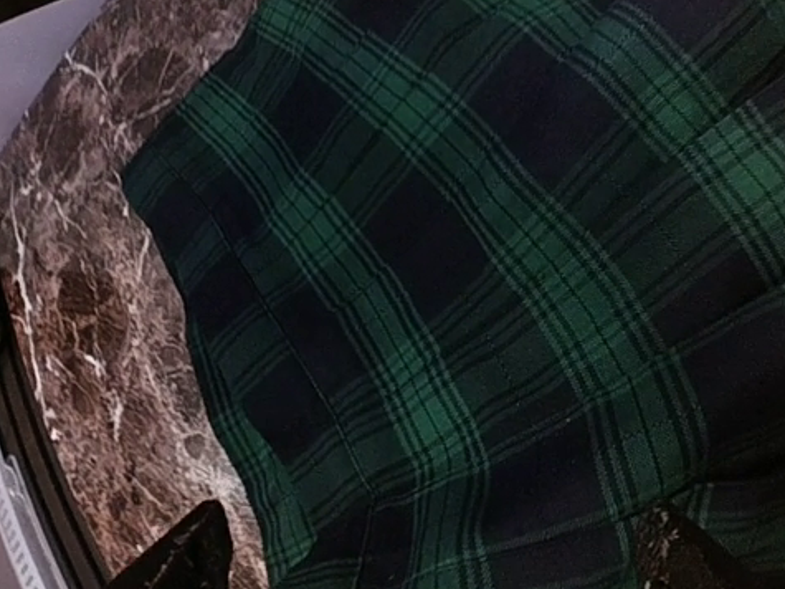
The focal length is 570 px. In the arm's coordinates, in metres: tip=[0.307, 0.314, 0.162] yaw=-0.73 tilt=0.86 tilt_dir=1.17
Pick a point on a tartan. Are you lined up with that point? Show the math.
Tartan: pixel (557, 212)
Where the gripper would land if lowered straight down: (531, 494)
Offset right in the image ~ 0.013 m
Offset up in the image ~ 0.107 m
Image right, in the arm's axes = (cos(yaw), sin(yaw)) = (cos(-0.73), sin(-0.73)) = (0.745, -0.667)
Image up, in the arm's axes = (-sin(yaw), cos(yaw)) = (0.667, 0.745)
Move = offset right * image right + offset up * image up = 0.013 * (0.745, -0.667) + 0.107 * (0.667, 0.745) = (0.081, 0.071) m
New position = tip + move = (0.307, 0.314) + (0.081, 0.071) = (0.388, 0.385) m
Distance to move = sqrt(0.081**2 + 0.071**2) = 0.108 m
Lined up (within 0.02 m)? 0.108 >= 0.02, so no
